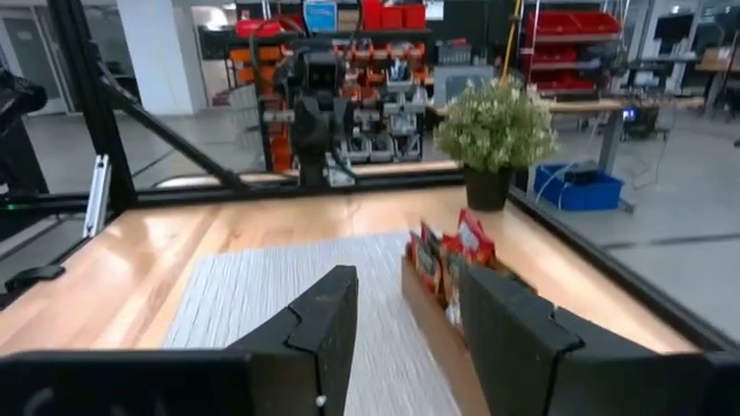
the spot at <683, 121> depth ... 4.683 m
the spot at <590, 184> depth value ... 2.488 m
depth to the spot at <271, 262> ... 0.517 m
the spot at <672, 138> depth (from camera) ... 3.990 m
3D distance between the spot at <386, 254> and the spot at <524, 106> ... 0.304 m
